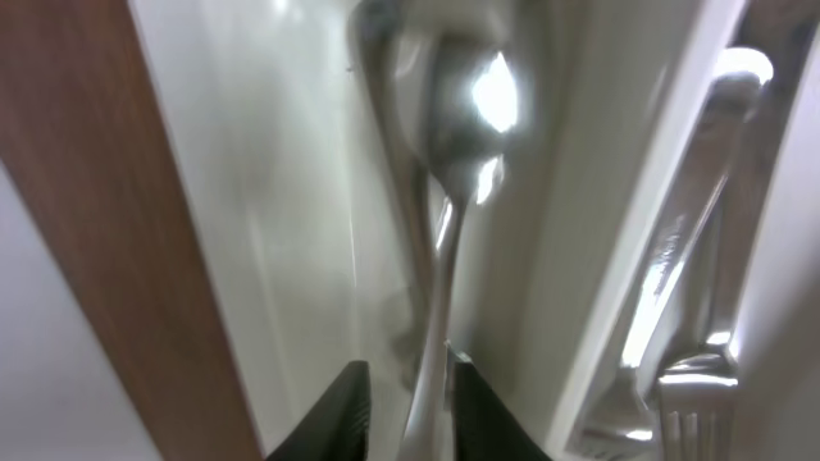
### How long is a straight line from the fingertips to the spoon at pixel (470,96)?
That's about 3.5 in.

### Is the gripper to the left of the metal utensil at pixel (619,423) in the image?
Yes

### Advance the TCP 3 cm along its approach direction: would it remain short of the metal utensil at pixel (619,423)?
Yes

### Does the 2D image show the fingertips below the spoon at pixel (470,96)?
Yes.

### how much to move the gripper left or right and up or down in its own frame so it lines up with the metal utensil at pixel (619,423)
It's 3.6 in to the right and 3.1 in down.

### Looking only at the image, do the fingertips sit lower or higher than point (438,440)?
In the image, the fingertips appear higher than point (438,440).

